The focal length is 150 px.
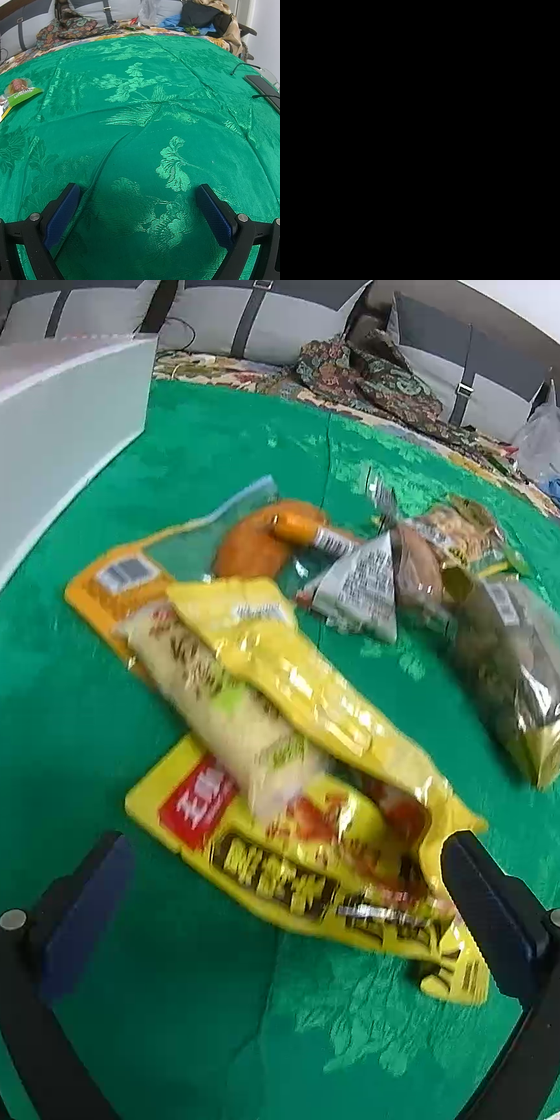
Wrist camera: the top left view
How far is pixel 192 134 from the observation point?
149mm

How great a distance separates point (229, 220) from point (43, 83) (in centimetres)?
31.5

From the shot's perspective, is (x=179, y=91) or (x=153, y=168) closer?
(x=153, y=168)

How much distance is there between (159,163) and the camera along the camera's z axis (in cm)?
12.8

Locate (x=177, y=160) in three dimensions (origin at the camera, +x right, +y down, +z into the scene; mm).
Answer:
(33, 18, 130)

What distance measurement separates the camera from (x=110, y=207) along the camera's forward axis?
105 millimetres

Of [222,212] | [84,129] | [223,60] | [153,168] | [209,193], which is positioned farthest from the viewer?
[223,60]

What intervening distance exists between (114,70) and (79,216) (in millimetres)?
221

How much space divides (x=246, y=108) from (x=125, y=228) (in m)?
0.22

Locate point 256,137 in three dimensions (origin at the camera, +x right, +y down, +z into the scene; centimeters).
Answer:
(14.4, -0.4, 14.7)

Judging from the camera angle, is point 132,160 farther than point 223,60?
No

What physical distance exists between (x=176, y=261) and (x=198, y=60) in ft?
1.11

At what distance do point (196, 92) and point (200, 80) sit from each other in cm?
4.4

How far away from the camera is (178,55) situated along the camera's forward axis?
288 mm

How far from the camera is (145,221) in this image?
9.9 centimetres

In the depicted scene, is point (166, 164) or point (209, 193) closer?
point (209, 193)

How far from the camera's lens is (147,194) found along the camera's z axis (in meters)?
0.11

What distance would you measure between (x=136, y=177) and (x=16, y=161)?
13.4cm

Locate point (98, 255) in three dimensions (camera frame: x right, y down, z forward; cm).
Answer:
(-2.9, 8.1, 8.1)

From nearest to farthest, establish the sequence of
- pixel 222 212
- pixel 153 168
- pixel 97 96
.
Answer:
pixel 222 212 → pixel 153 168 → pixel 97 96

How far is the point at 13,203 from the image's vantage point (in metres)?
0.10

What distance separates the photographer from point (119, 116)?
0.16m

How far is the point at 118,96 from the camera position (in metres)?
0.19
